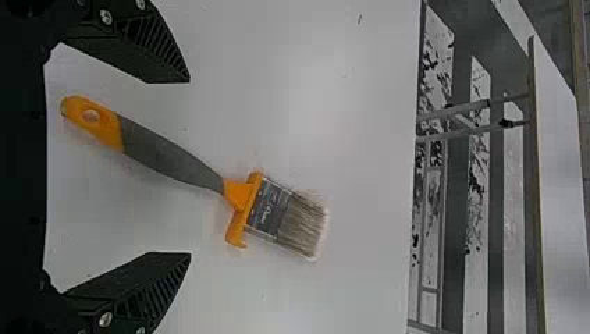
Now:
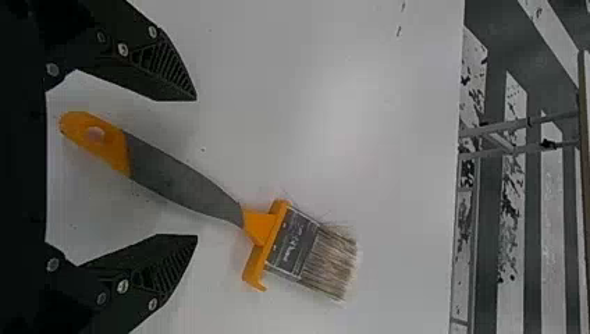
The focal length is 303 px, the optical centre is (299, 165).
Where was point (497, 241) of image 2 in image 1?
[465, 216]
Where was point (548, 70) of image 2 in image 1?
[510, 53]
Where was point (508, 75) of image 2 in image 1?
[473, 59]
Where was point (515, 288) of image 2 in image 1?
[480, 258]
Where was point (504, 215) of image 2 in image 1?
[471, 191]
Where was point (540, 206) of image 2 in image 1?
[503, 182]
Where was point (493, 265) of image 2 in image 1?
[460, 238]
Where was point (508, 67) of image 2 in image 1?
[473, 51]
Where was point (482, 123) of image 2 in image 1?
[447, 105]
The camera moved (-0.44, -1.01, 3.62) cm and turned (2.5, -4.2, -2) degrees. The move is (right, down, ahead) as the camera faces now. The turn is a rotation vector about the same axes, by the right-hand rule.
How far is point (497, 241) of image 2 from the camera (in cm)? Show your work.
In image 1: (465, 216)
Lens distortion: small
With the camera's turn undone = (465, 216) rotated by (-2.5, 4.2, 2) degrees = (495, 239)
Disparity in x = 495 - 497 = -2 px, too small to triangulate
Estimated depth ≈ 204.3 cm
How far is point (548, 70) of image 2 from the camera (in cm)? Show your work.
In image 1: (510, 53)
Lens distortion: small
With the camera's turn undone = (510, 53) rotated by (-2.5, 4.2, 2) degrees = (545, 70)
Disparity in x = 545 - 548 = -3 px, too small to triangulate
Estimated depth ≈ 303.1 cm
